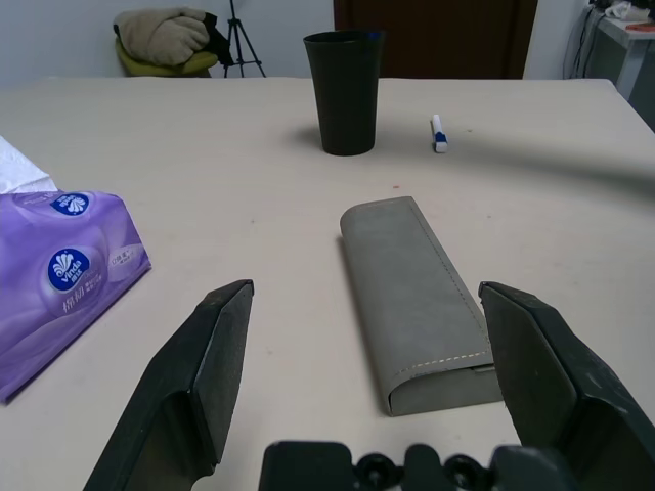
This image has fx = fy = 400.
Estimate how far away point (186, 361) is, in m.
0.080
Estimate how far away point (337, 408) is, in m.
0.190
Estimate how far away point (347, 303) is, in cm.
24.8
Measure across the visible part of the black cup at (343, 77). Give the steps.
Real size ≈ 13.1 cm
Endpoints: (343, 31), (343, 154)
Size in the image = 154 - 31 = 123 px
